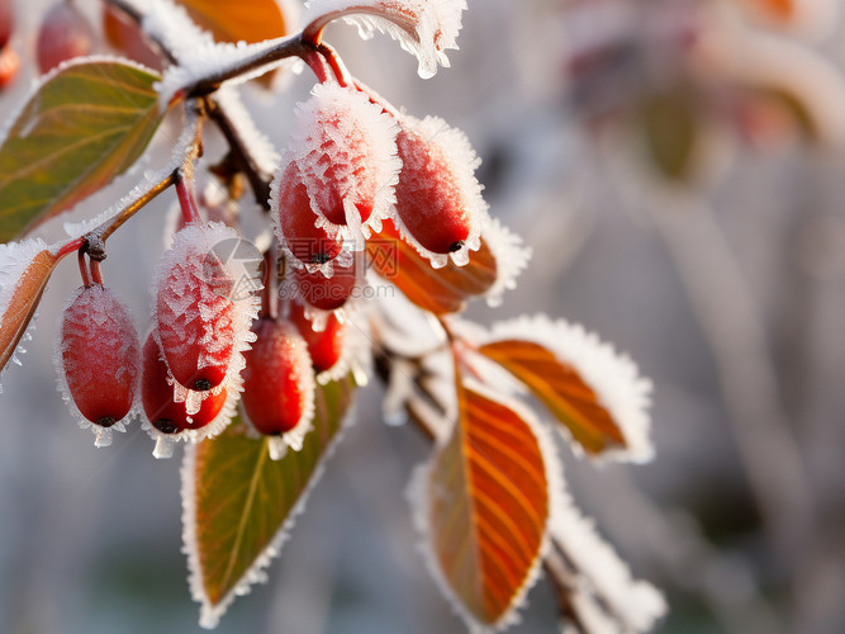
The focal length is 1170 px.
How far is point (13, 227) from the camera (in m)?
0.153
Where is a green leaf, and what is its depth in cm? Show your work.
Pixel: (248, 500)
Edge pixels: (193, 594), (340, 381)
Size in the image = √((340 − 193)² + (594 − 381)²) = 259 px
Real size ≈ 3.4 cm
Depth = focal length × real size ÷ size in the image = 1170 × 3.4 ÷ 259 = 15.4 cm
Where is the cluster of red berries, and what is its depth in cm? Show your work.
Pixel: (195, 351)
Edge pixels: (58, 346), (342, 356)
Size in the image = √((342 − 58)² + (356 − 346)²) = 284 px
Real size ≈ 3.0 cm
Depth = focal length × real size ÷ size in the image = 1170 × 3.0 ÷ 284 = 12.4 cm
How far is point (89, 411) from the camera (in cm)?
12.2
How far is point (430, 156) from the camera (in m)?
0.119
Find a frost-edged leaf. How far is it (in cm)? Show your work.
Pixel: (485, 507)
Edge pixels: (478, 629), (493, 398)
Size in the image = √((493 − 478)² + (629 − 398)²) = 231 px
Real size ≈ 3.2 cm
Depth = focal length × real size ÷ size in the image = 1170 × 3.2 ÷ 231 = 16.2 cm
